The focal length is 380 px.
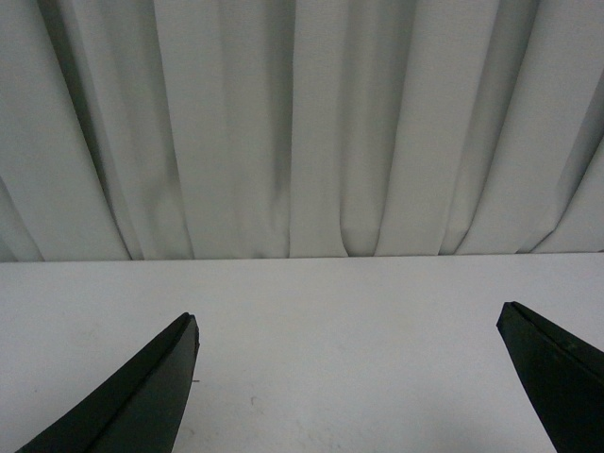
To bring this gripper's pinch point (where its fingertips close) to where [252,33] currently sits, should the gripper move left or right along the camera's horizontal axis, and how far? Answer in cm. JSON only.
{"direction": "left", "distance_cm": 5.9}

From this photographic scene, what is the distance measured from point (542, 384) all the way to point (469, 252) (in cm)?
51.9

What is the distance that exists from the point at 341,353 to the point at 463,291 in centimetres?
20.3

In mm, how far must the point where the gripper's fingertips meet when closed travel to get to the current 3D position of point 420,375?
338

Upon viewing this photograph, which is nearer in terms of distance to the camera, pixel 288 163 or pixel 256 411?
pixel 256 411

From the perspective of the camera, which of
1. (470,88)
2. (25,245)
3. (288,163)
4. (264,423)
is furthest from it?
(25,245)

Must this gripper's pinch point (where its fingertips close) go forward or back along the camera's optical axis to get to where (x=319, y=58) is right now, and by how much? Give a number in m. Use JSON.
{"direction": "forward", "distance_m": 0.286}

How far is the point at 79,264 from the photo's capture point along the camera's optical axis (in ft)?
1.869

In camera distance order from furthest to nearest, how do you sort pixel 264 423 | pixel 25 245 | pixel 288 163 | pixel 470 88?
pixel 25 245 > pixel 288 163 > pixel 470 88 > pixel 264 423

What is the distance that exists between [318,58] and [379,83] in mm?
83

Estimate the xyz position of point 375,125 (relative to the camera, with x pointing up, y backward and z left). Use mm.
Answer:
(128, -453, -88)

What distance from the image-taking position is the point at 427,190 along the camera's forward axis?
1.565 feet

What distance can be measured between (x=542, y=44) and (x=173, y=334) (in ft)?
1.501

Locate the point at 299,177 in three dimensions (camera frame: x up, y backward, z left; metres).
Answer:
(0.067, -0.474, 0.003)

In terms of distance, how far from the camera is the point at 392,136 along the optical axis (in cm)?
46.1

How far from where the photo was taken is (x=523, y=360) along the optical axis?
0.299ft

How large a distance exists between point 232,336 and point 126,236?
9.56 inches

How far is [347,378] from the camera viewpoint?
0.389 meters

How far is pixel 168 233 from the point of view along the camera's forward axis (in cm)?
55.3

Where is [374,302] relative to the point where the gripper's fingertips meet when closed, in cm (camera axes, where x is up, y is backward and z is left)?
(-7.1, -38.9, -8.6)

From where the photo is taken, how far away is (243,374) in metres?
0.397

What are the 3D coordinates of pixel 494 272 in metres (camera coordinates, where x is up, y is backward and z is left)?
(-0.059, -0.539, -0.278)

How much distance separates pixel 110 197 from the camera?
0.524 meters

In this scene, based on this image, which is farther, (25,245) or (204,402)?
(25,245)

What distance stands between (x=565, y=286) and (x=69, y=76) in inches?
27.03

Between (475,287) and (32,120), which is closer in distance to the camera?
(32,120)

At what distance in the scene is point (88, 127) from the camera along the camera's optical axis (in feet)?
1.533
